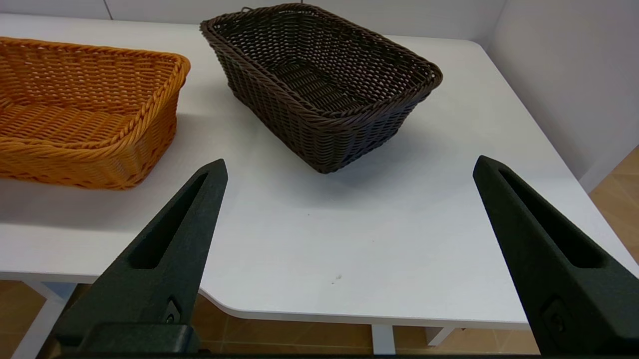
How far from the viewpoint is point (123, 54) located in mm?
398

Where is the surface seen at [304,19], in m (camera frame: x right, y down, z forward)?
(-0.024, -0.258, 0.509)

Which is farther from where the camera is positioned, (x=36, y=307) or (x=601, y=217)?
(x=36, y=307)

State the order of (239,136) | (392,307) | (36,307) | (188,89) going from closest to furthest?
(392,307), (239,136), (188,89), (36,307)

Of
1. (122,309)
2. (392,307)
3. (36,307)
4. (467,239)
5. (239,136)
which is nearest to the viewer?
(122,309)

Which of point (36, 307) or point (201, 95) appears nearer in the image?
point (201, 95)

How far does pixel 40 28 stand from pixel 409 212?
2.612 ft

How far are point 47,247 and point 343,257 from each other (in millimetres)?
271

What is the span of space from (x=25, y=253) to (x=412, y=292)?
0.343 meters

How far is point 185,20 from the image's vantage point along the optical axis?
26.60 inches

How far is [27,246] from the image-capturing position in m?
0.291

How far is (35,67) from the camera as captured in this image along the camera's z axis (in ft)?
1.364

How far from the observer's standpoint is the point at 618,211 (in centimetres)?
122.8

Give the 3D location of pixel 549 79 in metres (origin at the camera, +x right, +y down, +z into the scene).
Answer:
(0.363, -0.163, 0.507)

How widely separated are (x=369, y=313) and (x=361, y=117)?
177 mm

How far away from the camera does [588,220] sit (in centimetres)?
34.3

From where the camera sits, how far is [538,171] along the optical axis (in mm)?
395

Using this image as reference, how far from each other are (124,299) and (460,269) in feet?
0.946

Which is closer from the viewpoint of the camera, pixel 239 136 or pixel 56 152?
pixel 56 152

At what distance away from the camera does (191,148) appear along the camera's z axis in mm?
399

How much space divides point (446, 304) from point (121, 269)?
26.1cm

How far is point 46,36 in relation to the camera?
617 millimetres

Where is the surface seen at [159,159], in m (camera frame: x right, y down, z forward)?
(-0.190, -0.027, 0.382)
